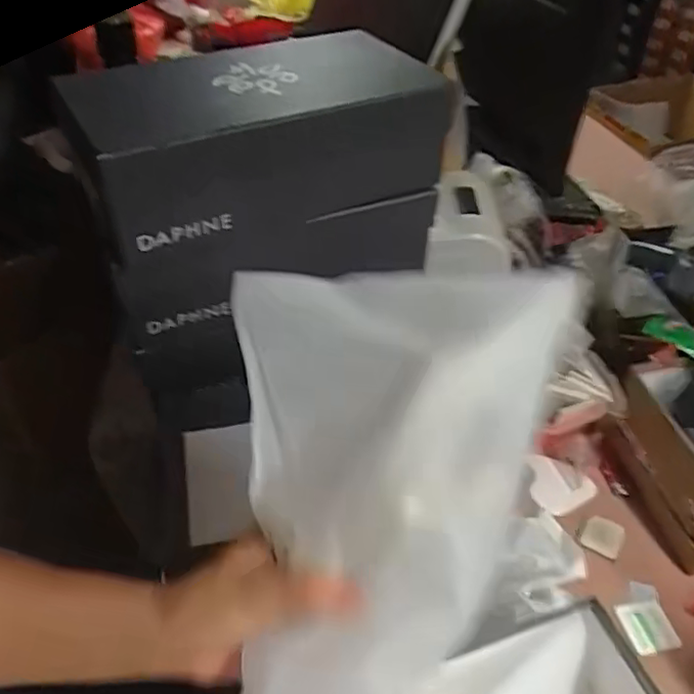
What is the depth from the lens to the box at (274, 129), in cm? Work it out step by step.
Edges: (81, 157), (450, 98)
Actual size across the line of sight ≈ 30.9 cm
Apparent size = √((450 - 81)² + (157 - 98)²) = 374 px
Focal length ≈ 620 px
Distance = focal length × actual size / apparent size = 620 × 30.9 / 374 = 51.2 cm
